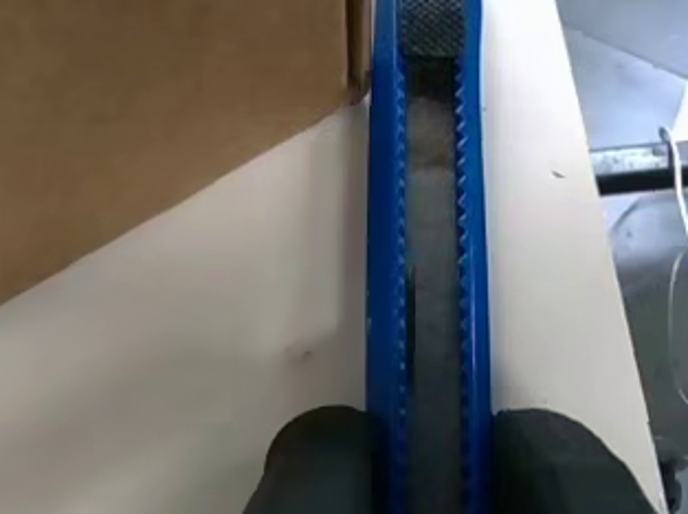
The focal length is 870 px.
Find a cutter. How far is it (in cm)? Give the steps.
Location: (418, 280)
Edges: (368, 282), (486, 279)
Apparent size = √((486 − 368)² + (282 − 279)²) = 118 px
True size ≈ 1.5 cm
Distance from the camera = focal length × true size ÷ apparent size = 870 × 1.5 ÷ 118 = 11.1 cm
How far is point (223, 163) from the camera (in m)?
0.121
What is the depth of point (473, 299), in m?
0.107
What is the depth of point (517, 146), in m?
0.130
